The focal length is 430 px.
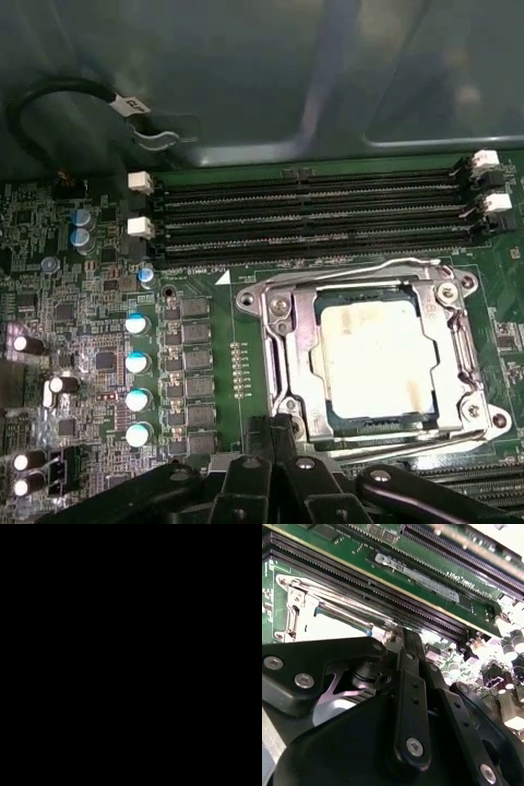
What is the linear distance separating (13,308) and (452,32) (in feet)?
0.628

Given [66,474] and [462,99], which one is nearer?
[66,474]

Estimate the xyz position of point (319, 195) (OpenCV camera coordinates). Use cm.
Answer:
(2.6, -3.0, 19.6)

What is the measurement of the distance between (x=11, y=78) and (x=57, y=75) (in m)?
0.014

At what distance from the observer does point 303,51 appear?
0.471 feet

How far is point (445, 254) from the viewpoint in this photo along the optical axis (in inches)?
7.61

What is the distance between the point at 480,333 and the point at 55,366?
175mm

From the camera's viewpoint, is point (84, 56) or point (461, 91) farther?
point (461, 91)

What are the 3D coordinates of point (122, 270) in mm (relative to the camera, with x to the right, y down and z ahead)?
(-59, 4, 182)

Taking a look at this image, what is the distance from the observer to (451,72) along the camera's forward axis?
15.9 centimetres

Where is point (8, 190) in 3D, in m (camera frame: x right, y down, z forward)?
(-0.115, -0.032, 0.190)

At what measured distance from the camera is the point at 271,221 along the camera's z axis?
0.190 meters

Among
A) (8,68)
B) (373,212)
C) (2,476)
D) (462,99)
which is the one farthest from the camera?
(373,212)

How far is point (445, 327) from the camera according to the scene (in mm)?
177

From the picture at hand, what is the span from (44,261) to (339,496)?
0.148 metres

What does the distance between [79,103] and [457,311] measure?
16.6 cm

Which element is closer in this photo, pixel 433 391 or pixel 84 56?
pixel 84 56

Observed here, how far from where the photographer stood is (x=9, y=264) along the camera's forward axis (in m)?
0.179

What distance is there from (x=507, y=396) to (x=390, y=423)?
0.167 feet

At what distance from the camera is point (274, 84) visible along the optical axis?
15.7cm

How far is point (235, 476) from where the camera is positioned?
10.1 cm

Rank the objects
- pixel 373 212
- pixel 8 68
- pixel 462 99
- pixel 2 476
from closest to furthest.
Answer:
pixel 8 68, pixel 2 476, pixel 462 99, pixel 373 212

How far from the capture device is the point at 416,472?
0.539 ft
